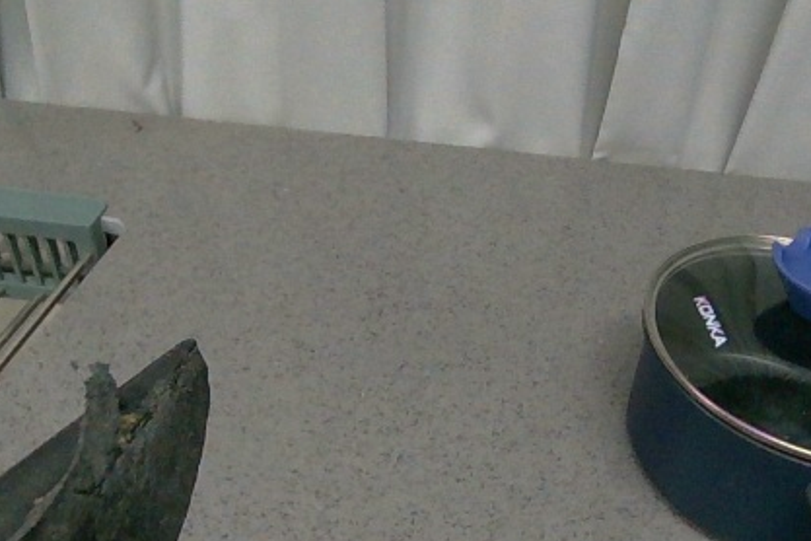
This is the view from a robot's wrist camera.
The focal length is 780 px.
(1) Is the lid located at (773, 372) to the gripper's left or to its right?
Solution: right
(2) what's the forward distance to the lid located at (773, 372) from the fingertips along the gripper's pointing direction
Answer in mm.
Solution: 207 millimeters
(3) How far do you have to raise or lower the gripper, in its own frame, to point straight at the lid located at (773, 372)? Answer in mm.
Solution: down by 178 millimeters
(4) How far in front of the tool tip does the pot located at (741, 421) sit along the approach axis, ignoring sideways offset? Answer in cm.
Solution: 18.0 centimeters
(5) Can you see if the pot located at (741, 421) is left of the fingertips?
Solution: no
